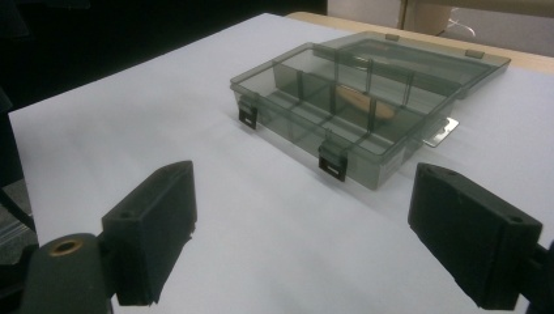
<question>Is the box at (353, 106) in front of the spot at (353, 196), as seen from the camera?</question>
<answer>no</answer>
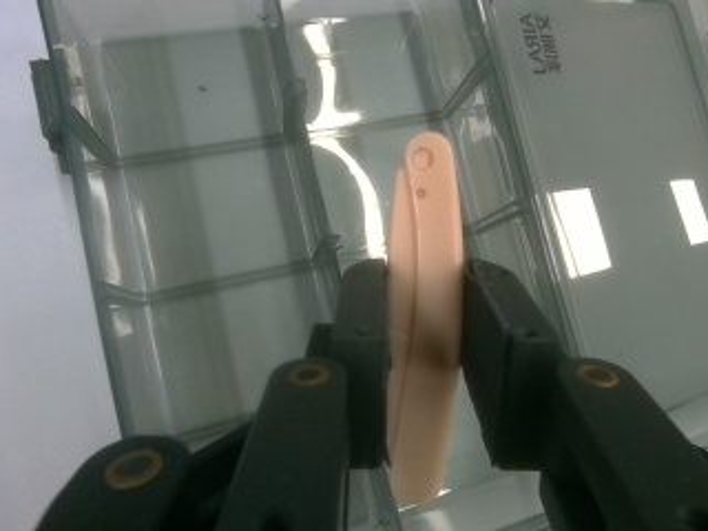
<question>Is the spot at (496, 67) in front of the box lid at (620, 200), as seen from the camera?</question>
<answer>yes</answer>
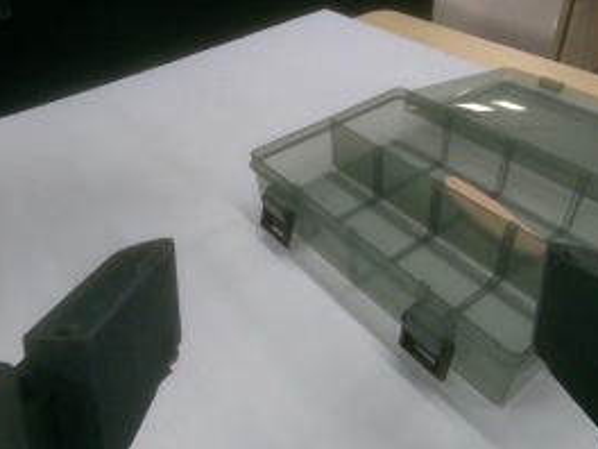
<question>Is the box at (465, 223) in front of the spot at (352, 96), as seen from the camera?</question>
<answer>yes</answer>
